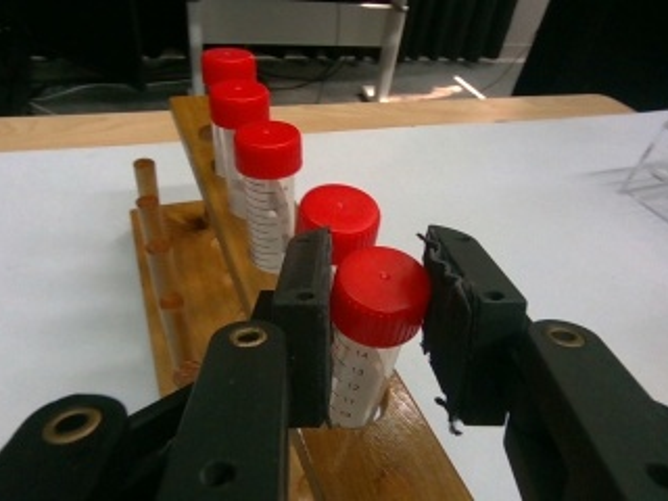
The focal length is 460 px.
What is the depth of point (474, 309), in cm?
7.2
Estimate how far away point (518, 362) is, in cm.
7.1
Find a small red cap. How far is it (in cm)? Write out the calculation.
Position in the image: (266, 140)
Opposite edges: (236, 150), (301, 150)
Apparent size = 301 - 236 = 65 px
Physical size ≈ 1.9 cm
Distance from the camera = focal length * physical size / apparent size = 460 * 1.9 / 65 = 13.4 cm
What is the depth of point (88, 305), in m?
0.24
